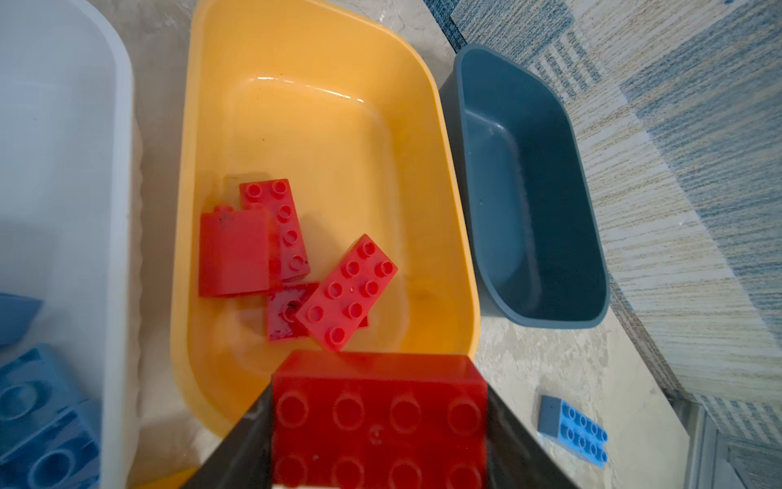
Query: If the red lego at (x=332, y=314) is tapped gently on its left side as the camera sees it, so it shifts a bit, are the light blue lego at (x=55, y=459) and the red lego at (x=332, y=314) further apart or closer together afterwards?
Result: further apart
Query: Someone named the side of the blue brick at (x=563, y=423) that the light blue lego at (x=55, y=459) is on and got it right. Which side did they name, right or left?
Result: left
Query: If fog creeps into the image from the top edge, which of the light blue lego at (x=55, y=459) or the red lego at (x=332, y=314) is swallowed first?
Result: the red lego
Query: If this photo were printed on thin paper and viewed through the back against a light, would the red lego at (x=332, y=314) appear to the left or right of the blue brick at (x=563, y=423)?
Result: right
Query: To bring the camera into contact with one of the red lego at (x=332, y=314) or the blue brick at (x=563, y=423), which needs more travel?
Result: the blue brick
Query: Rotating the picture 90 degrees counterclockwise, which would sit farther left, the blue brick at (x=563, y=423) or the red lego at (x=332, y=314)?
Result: the red lego
